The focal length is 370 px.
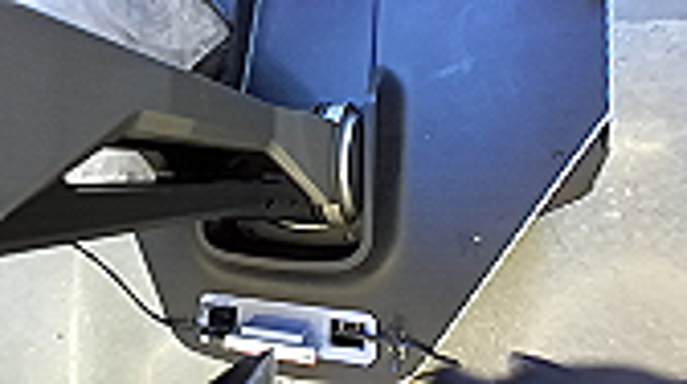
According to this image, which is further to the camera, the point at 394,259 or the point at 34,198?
the point at 394,259

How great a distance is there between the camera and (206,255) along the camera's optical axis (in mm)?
478

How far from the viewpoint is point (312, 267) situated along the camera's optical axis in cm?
39.1

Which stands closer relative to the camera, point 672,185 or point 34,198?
point 34,198

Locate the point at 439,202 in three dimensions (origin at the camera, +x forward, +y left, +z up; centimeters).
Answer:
(38.3, -10.0, -1.1)

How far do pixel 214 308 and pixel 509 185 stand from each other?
373mm

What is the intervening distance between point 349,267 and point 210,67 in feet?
1.222

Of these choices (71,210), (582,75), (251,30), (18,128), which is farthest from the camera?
(251,30)

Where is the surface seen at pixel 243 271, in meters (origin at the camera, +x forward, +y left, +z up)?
(0.458, 0.123, -0.099)

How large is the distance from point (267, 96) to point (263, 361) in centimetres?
40.3

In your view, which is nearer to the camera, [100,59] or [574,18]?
[100,59]

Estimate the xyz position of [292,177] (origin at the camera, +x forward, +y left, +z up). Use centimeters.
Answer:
(29.6, 4.0, 1.1)

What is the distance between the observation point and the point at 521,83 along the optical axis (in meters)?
0.370

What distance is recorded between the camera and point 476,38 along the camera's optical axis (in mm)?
384

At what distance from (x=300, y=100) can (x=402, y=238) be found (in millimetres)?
206

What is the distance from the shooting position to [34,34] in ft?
0.377

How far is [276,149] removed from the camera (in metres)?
0.264

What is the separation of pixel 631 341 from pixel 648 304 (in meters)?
0.062

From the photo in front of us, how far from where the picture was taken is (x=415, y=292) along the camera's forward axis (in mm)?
387

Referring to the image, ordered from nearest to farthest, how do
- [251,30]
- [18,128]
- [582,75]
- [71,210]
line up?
[18,128], [71,210], [582,75], [251,30]

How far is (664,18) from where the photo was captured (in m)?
0.559

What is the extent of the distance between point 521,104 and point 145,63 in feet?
1.118

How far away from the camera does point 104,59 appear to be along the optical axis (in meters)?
0.133
